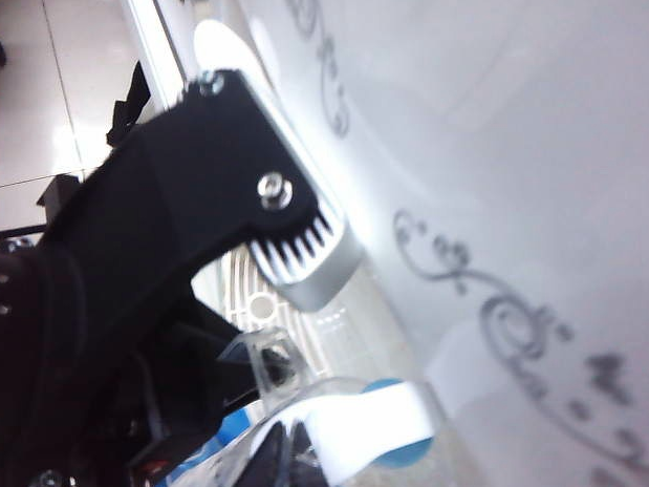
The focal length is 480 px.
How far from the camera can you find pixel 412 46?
0.267ft

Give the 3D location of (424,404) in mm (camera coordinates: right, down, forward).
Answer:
(24, 39, 117)

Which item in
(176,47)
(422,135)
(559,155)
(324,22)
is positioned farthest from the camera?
(176,47)

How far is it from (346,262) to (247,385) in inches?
2.93

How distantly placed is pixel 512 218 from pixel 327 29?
63mm

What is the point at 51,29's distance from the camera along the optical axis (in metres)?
1.248

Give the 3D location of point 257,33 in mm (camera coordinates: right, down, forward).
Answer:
(-21, -66, 151)

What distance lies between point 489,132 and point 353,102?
0.137ft

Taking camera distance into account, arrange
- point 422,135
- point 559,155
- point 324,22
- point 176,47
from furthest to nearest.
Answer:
point 176,47 > point 324,22 > point 422,135 > point 559,155

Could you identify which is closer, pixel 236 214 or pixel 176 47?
pixel 236 214

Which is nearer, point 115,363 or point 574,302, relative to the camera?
point 574,302

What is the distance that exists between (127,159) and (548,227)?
10.5 cm

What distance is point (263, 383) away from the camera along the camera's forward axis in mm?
162

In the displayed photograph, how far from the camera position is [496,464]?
98 mm

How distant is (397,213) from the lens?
0.102 metres

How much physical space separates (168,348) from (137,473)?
0.035m

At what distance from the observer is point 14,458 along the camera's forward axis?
11.1cm

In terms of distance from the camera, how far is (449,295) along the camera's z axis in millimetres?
93

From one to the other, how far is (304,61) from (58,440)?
111 millimetres

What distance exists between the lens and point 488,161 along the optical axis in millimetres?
73

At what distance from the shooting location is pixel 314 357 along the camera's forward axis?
0.352 meters

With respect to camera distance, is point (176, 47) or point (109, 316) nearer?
point (109, 316)

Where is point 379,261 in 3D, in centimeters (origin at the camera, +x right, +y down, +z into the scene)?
(1.4, 0.5, 11.8)
